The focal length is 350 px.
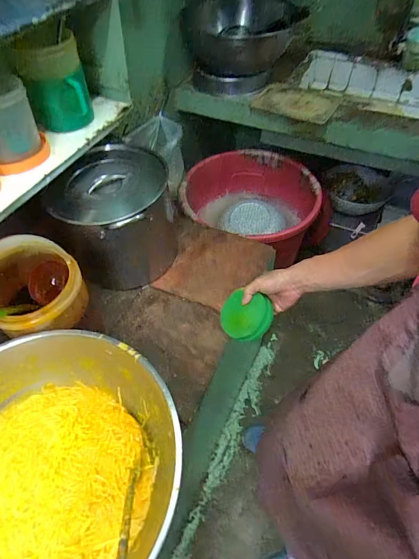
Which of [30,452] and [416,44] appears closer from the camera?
[30,452]

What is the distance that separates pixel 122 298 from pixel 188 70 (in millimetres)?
812

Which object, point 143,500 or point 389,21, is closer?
point 143,500

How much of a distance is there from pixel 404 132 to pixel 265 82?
514 millimetres

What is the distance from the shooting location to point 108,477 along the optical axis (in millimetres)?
604

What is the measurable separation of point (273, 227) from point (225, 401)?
2.279 ft

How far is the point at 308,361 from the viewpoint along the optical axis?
1.442 metres

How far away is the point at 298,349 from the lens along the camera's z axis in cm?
146.0

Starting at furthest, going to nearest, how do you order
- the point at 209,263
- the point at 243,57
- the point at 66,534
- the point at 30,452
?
the point at 243,57 → the point at 209,263 → the point at 30,452 → the point at 66,534

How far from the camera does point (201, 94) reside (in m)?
1.253

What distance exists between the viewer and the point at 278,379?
4.646ft

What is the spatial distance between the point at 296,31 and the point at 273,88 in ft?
0.588

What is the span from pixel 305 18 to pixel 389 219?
89.8 cm

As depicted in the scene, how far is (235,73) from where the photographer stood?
4.003ft

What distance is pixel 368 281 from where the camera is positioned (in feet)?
1.745

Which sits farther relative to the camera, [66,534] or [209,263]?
[209,263]

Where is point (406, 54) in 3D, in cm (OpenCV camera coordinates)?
(71.1, -81.3, 126.6)

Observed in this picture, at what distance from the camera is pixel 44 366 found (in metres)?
0.699

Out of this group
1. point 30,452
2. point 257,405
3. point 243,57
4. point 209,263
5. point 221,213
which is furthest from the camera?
point 221,213

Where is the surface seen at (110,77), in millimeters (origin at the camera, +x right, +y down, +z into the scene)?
(-246, -505, 876)

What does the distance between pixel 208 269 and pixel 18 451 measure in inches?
24.08

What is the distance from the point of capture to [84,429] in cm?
66.3

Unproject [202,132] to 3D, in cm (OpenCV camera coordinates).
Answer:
(-2.5, -50.5, 120.7)
